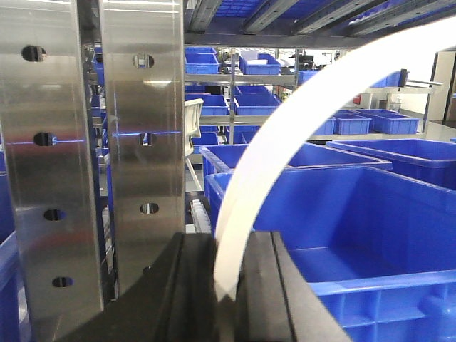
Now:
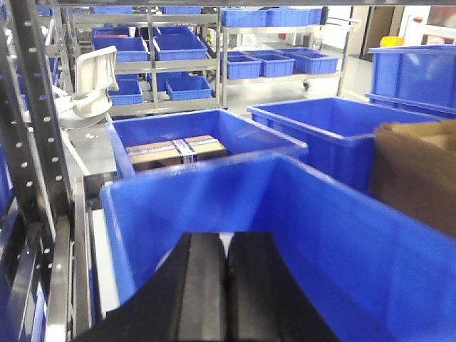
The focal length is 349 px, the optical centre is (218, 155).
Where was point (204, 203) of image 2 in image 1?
[289, 204]
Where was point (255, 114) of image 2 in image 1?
[335, 147]
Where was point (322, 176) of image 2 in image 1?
[408, 178]
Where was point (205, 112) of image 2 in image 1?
hidden
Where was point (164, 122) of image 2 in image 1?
hidden
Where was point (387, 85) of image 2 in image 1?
out of view
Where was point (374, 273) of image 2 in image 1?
out of view
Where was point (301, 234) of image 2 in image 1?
[386, 240]
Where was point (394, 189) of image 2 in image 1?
out of view
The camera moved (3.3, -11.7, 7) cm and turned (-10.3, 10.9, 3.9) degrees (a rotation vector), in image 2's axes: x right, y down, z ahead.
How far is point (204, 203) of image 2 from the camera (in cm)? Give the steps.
Same point in image 1: (289, 204)
Lens distortion: small
With the camera's turn undone = (289, 204) rotated by (10.3, -10.9, -3.9) degrees = (222, 138)
Shift in y = 138 - 203 = -65 px
Pixels from centre = 138 - 155 = -17 px
Depth = (focal length * move down - pixels from centre * move ahead) / shift = (349 * (-11.7) - (-17) * 7) / (-65) = (-4083.3 - (-119)) / (-65) = -3964.3 / (-65) = 61.0 cm
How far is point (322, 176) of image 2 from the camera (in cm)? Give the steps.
Same point in image 1: (408, 178)
Lens distortion: small
With the camera's turn undone = (408, 178) rotated by (10.3, -10.9, -3.9) degrees = (329, 106)
Shift in y = 106 - 176 = -70 px
Pixels from centre = 106 - 155 = -49 px
Depth = (focal length * move down - pixels from centre * move ahead) / shift = (349 * (-11.7) - (-49) * 7) / (-70) = (-4083.3 - (-343)) / (-70) = -3740.3 / (-70) = 53.4 cm
